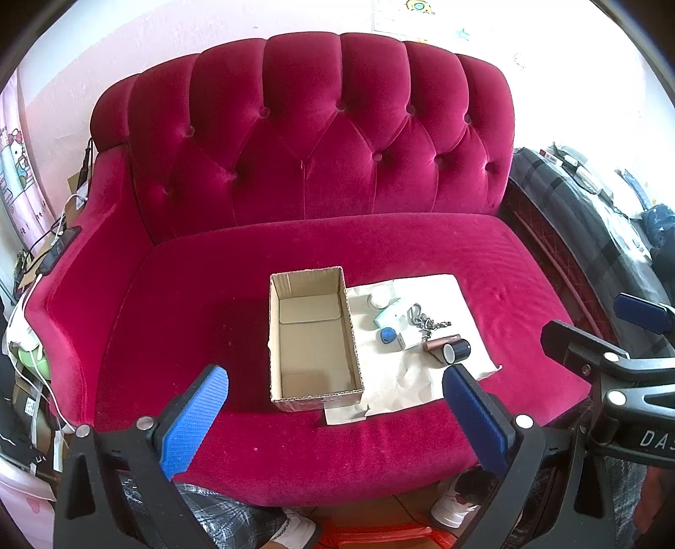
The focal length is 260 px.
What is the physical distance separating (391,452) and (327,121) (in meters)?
0.653

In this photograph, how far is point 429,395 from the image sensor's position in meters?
0.344

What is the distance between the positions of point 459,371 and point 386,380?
29.5cm

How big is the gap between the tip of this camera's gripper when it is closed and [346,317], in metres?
0.254

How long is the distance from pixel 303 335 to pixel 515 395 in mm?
388

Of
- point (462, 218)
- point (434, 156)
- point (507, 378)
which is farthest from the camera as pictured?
point (462, 218)

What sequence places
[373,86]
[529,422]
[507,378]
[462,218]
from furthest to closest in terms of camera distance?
1. [462,218]
2. [373,86]
3. [507,378]
4. [529,422]

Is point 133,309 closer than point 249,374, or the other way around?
point 249,374

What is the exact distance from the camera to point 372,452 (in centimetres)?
30.7

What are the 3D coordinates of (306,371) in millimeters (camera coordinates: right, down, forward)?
(-41, 121, 376)

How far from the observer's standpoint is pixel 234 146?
506 mm

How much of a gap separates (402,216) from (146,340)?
0.658 metres

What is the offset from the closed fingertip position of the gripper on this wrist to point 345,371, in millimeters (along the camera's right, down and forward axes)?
(18, 86, 245)

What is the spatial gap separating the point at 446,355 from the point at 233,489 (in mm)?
392

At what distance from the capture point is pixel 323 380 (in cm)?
36.7

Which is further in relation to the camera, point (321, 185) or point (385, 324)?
point (321, 185)

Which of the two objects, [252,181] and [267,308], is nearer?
[267,308]

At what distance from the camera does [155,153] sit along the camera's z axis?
18.27 inches

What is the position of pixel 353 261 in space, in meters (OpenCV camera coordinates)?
(0.041, -0.060, 0.530)

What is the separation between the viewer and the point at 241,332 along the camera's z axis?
0.419 meters

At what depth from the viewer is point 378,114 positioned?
50.5 centimetres

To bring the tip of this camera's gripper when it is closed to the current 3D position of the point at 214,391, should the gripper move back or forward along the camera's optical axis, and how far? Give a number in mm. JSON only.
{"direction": "back", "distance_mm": 32}

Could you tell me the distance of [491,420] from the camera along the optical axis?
0.226 feet

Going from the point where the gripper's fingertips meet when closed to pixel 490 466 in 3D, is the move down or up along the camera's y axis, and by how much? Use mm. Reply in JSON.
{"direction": "down", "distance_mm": 25}

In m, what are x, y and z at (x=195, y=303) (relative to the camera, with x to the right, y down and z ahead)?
(-0.272, 0.024, 0.458)

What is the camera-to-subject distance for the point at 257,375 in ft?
1.225

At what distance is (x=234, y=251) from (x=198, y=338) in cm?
22.8
